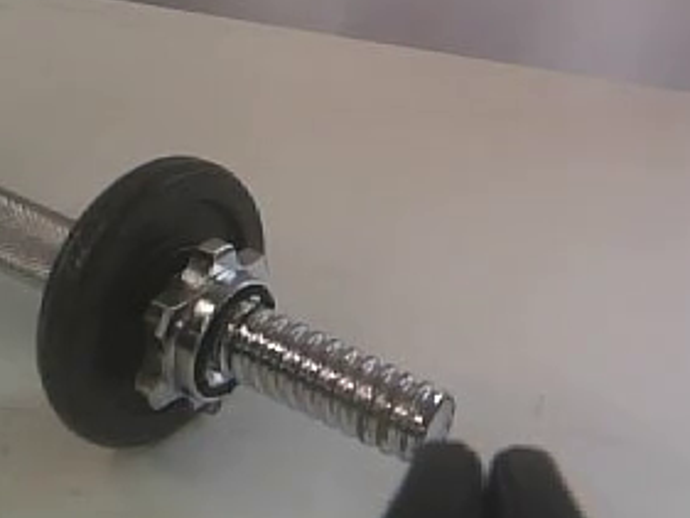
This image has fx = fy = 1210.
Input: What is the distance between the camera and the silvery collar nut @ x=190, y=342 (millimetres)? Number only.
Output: 378
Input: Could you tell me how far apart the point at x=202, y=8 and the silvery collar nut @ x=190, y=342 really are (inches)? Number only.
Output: 18
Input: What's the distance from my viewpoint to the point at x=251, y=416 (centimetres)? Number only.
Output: 42
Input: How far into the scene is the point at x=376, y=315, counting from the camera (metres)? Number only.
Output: 0.48
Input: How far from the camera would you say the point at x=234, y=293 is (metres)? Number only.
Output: 0.38
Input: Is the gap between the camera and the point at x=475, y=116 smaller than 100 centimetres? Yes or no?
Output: Yes.
